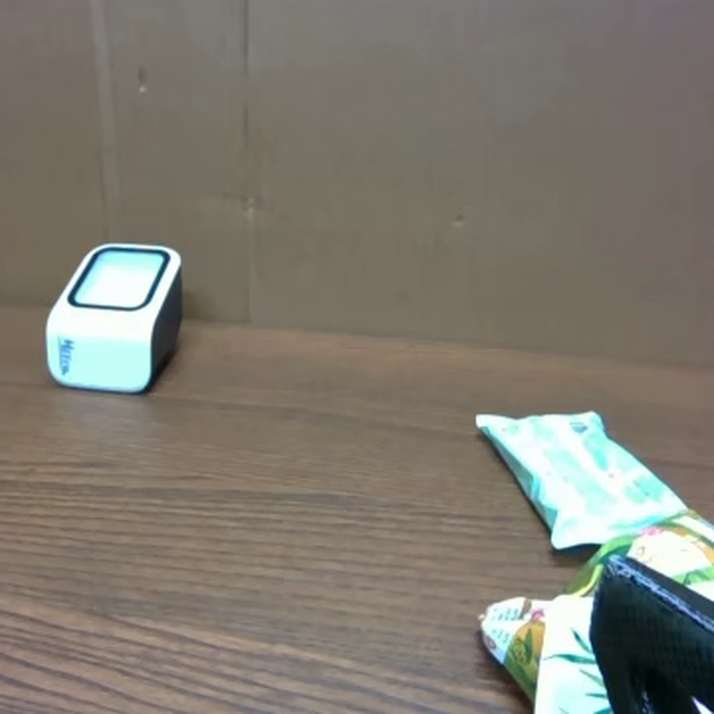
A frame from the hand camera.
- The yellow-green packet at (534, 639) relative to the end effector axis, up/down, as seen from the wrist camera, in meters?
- down 0.140 m
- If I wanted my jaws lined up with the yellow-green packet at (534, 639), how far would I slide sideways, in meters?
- right 0.102 m
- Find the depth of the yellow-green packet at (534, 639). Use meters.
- about 0.257 m
